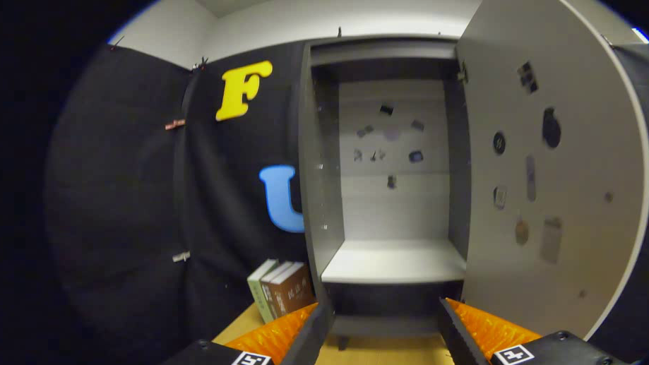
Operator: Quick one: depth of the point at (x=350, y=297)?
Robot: 61.1 cm
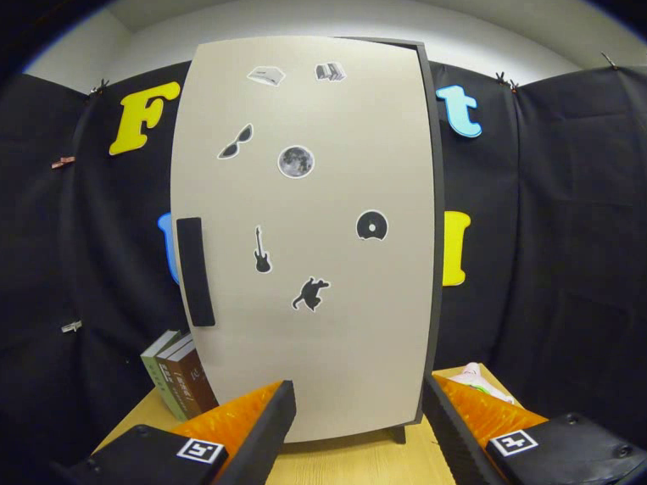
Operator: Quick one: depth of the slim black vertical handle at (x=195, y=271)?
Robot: 29.0 cm
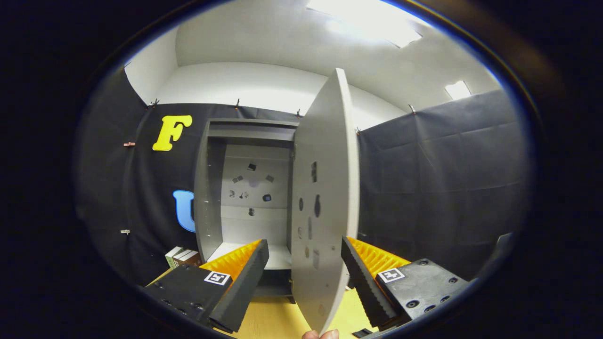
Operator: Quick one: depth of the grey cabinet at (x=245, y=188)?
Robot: 78.7 cm
